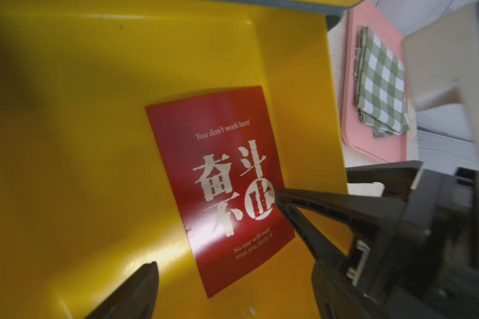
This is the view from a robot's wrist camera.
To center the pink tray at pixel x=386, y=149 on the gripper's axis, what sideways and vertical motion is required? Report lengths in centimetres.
32.8 cm to the right, 5.8 cm down.
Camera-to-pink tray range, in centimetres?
Approximately 38.4 cm.
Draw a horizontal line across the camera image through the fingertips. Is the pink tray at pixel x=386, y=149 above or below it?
Above.
